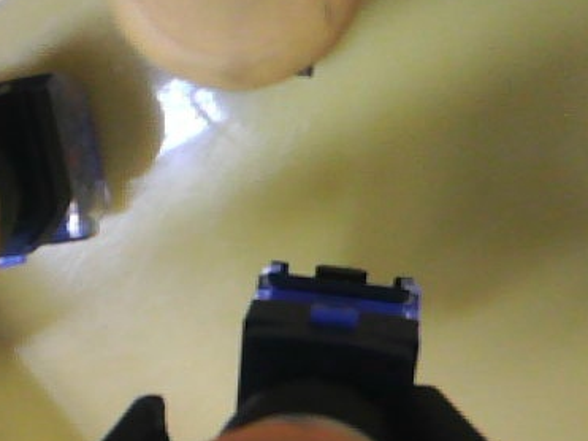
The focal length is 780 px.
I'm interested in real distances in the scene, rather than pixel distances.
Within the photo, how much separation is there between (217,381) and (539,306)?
0.085m

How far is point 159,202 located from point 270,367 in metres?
0.087

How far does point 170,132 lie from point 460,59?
72 mm

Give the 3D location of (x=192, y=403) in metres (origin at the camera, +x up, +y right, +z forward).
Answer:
(-0.049, -0.027, 0.206)

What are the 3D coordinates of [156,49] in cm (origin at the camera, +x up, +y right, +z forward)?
(2.4, -2.0, 11.1)

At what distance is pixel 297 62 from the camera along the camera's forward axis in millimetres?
112

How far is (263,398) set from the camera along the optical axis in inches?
4.09

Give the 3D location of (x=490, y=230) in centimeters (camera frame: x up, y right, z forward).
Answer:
(-0.3, 4.9, 19.5)

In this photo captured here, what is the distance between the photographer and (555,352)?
202mm

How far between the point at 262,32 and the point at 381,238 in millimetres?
95

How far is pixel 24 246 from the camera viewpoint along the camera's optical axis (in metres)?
0.161

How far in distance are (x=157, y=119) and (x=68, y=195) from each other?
0.033 m

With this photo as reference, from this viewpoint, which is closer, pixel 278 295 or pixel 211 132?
pixel 278 295

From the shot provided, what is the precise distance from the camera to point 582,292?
7.80 inches

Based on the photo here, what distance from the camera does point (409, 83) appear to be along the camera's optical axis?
0.617 feet

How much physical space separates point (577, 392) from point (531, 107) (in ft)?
0.246

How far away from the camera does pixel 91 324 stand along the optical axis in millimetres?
201

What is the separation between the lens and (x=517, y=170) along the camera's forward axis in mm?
192

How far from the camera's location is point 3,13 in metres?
0.185

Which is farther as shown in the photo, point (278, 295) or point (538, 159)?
point (538, 159)
